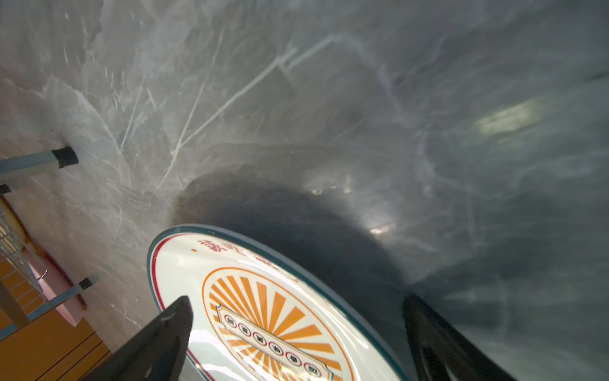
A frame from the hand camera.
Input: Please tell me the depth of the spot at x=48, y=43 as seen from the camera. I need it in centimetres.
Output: 14.8 centimetres.
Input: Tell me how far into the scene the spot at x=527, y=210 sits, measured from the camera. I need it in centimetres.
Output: 6.4 centimetres.
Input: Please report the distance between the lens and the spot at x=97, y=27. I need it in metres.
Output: 0.119 metres.
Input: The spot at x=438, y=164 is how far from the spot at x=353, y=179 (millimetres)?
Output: 29 millimetres.
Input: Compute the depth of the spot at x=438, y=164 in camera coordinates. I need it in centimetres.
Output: 7.0 centimetres.
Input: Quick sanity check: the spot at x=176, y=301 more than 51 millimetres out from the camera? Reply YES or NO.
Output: YES.
